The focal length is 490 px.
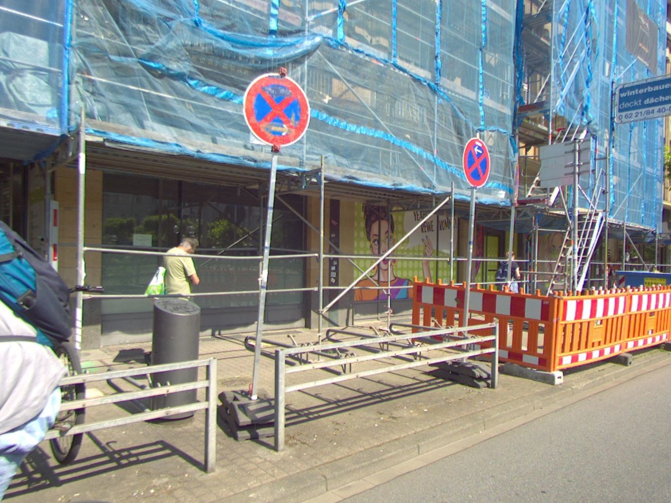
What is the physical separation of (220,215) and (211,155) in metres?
2.64

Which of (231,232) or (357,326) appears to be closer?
(231,232)

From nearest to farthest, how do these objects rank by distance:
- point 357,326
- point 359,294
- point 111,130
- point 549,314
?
1. point 111,130
2. point 549,314
3. point 357,326
4. point 359,294

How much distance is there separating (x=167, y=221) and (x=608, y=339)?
6880 millimetres

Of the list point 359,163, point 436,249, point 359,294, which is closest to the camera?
point 359,163

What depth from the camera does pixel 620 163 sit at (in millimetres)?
15134

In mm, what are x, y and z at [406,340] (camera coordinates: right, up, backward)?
(1232, -1522, -8644)

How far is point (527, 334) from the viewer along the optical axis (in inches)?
388

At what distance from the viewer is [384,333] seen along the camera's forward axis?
369 inches

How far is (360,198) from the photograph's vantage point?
1019 centimetres

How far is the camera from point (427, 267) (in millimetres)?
12489

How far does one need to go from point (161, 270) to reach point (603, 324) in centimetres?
594

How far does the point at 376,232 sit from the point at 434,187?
242 cm

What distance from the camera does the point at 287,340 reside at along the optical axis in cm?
820

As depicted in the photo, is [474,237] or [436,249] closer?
[474,237]

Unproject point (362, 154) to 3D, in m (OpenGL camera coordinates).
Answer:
(0.42, 1.47, -7.79)

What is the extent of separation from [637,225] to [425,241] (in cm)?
848

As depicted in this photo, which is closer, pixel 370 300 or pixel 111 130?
pixel 111 130

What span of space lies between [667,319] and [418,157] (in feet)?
16.7

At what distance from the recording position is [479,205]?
11261 millimetres

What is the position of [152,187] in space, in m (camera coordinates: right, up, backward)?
(-2.95, 0.99, -7.75)

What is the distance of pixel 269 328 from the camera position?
9.19m

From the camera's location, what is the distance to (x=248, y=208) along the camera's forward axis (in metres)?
8.97
